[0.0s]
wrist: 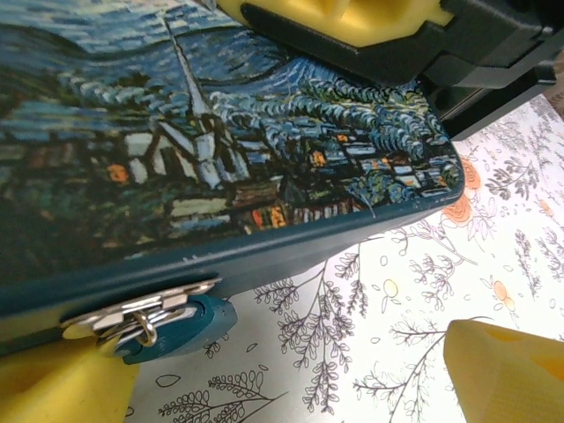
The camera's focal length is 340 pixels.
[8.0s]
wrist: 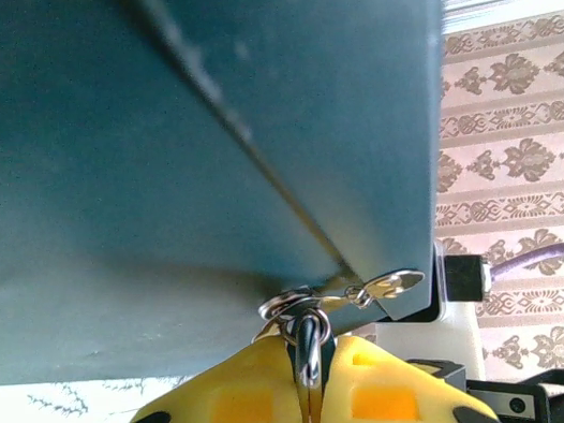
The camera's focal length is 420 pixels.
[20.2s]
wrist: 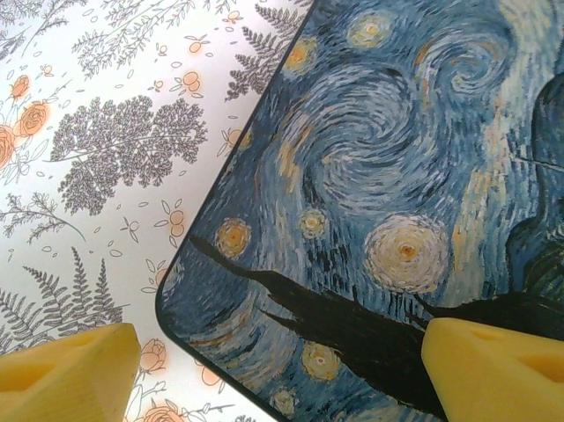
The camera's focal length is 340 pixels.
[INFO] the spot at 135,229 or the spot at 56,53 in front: The spot at 135,229.
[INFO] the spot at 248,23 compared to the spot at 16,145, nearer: The spot at 248,23.
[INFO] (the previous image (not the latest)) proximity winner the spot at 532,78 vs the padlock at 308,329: The padlock at 308,329.
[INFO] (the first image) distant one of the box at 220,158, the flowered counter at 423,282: The flowered counter.
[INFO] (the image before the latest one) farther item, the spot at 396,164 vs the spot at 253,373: The spot at 253,373.
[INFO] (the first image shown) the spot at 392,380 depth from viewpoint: 14.3 cm.
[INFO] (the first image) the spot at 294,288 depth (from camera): 13.9 cm.
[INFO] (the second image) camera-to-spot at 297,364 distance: 7.7 cm.
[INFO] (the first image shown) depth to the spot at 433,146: 8.5 cm.
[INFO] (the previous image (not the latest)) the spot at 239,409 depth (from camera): 7.3 cm.
